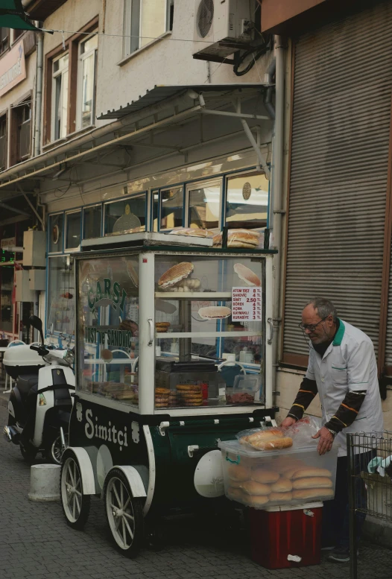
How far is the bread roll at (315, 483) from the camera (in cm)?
531.6
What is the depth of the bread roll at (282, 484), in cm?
523.0
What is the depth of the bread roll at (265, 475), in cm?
518.8
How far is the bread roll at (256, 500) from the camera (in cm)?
516.4
